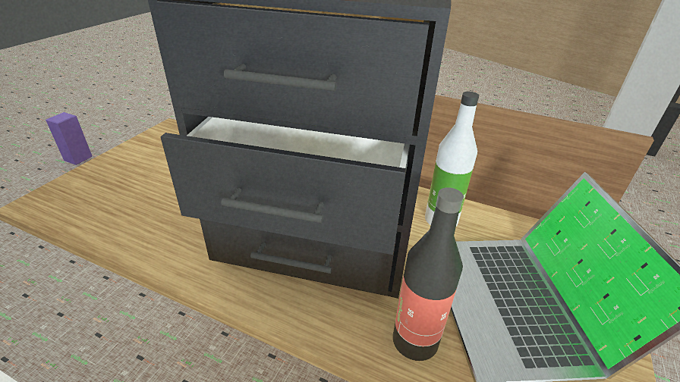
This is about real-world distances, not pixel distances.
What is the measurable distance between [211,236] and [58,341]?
109.3 cm

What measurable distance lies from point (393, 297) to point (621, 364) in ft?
1.16

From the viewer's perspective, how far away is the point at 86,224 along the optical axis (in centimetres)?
86.2

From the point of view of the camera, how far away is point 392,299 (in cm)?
72.4

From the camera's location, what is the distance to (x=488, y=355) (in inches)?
24.71

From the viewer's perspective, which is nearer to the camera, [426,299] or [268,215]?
[426,299]

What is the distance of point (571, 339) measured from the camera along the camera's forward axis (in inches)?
25.70

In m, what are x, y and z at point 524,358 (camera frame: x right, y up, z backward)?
(0.291, -0.263, -0.625)

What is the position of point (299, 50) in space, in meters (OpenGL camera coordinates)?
(-0.050, 0.173, -0.489)

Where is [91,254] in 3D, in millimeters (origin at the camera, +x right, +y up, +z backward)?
(-496, -126, -793)

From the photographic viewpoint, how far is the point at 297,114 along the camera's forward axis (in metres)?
0.54

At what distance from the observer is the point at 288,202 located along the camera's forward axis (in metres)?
0.56

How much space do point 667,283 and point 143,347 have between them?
1467 millimetres

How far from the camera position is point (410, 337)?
1.974ft

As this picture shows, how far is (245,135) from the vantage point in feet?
2.40

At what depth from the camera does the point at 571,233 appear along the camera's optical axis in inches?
28.96

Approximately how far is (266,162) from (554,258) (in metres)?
0.58

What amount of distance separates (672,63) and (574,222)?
178.3 cm

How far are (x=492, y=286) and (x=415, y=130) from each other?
37.2cm
